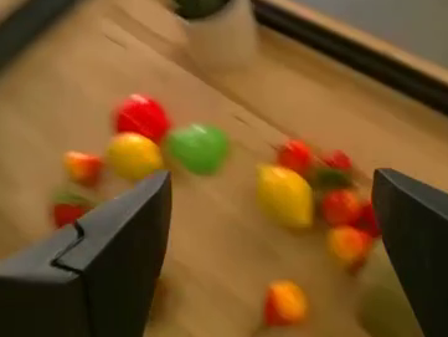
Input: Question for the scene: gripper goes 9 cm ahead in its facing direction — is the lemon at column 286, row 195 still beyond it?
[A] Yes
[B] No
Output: A
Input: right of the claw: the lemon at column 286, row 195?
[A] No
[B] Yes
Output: B
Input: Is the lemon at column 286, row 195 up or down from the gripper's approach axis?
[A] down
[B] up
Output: A
